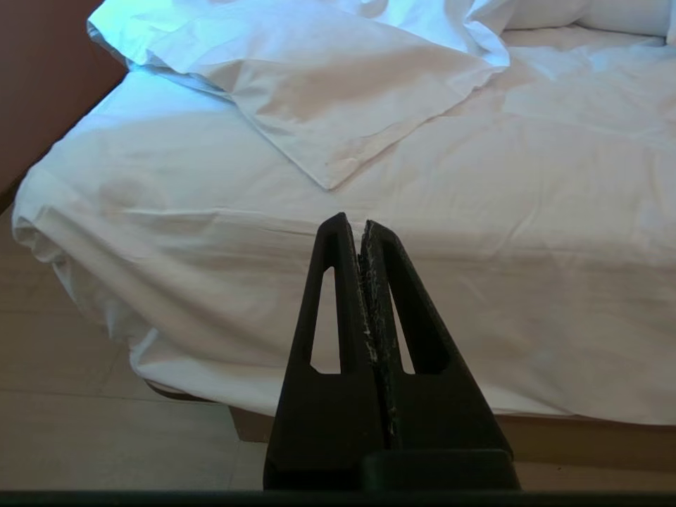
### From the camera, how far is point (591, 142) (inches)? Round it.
19 inches

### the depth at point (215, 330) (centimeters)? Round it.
51 centimeters

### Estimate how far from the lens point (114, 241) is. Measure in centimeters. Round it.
45 centimeters

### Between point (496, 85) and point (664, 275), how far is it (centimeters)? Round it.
31 centimeters

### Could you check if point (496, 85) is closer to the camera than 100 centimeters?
Yes

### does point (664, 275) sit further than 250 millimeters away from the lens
Yes

